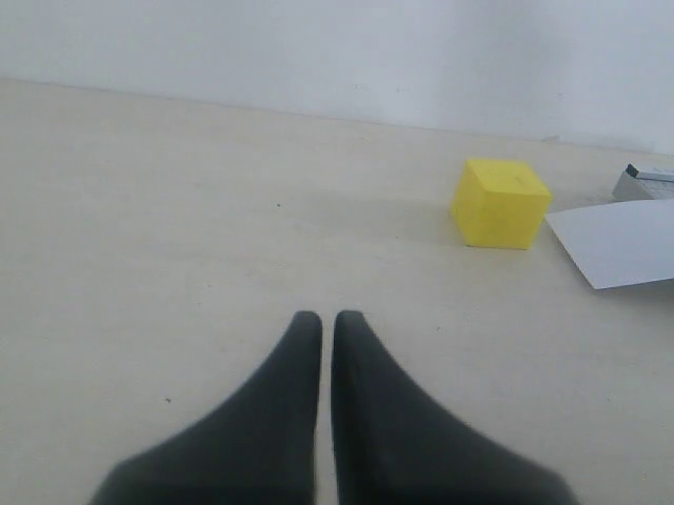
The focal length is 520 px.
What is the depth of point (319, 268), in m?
0.42
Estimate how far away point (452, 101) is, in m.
0.69
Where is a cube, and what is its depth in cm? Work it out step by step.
Pixel: (500, 203)
Endpoints: (453, 200), (549, 208)
Size in pixels = √((549 − 453)² + (208 − 200)²) = 96 px
Real size ≈ 8.8 cm
Depth = focal length × real size ÷ size in pixels = 520 × 8.8 ÷ 96 = 47.7 cm
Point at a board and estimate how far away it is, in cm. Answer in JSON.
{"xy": [648, 182], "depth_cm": 56.0}
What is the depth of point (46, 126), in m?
0.56
